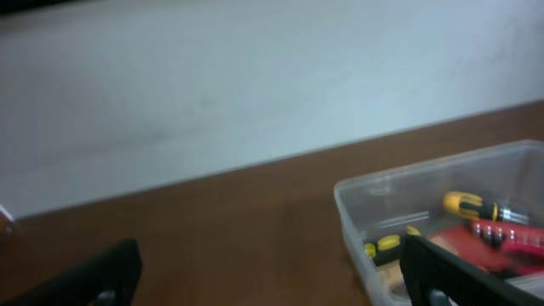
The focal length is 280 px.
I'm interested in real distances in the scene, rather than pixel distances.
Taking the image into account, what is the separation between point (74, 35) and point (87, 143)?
0.215 meters

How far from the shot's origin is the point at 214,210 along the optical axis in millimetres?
545

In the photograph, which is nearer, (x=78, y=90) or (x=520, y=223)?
(x=520, y=223)

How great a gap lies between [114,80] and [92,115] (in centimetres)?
9.1

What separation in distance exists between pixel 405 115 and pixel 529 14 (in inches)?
11.90

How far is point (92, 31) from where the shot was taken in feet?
1.558

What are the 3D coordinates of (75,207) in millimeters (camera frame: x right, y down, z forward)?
(-463, 126, 638)

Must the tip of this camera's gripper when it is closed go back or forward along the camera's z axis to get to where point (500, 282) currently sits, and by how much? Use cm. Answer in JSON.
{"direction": "back", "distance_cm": 3.3}

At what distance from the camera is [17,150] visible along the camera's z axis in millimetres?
563

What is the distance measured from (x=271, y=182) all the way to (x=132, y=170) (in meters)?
0.320

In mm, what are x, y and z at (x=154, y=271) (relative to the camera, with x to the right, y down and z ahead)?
(-194, 192, 447)

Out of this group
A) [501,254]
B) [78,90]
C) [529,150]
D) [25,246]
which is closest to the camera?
[501,254]

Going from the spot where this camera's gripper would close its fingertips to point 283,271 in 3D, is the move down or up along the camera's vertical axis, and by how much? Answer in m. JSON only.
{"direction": "down", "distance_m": 0.140}

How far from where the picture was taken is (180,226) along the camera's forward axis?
1.716 feet

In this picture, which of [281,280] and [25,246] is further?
[25,246]

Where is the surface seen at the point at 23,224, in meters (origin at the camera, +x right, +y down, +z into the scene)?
(-0.569, 0.162, 0.621)

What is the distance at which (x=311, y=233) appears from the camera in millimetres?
456

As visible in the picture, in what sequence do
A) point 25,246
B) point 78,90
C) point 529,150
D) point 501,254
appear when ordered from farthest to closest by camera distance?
1. point 25,246
2. point 78,90
3. point 529,150
4. point 501,254

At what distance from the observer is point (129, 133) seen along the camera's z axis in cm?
57.7

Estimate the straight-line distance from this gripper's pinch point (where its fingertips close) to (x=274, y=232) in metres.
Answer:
0.390

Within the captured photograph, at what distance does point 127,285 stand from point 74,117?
58.9 centimetres

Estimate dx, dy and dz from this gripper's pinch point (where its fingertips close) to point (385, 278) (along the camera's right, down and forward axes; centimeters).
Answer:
(14.5, 12.7, 25.8)

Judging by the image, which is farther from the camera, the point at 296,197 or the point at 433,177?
the point at 296,197

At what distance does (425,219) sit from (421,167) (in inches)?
3.76

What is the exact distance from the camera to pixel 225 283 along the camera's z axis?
0.406m

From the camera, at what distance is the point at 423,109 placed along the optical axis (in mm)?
648

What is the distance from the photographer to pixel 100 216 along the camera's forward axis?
592 millimetres
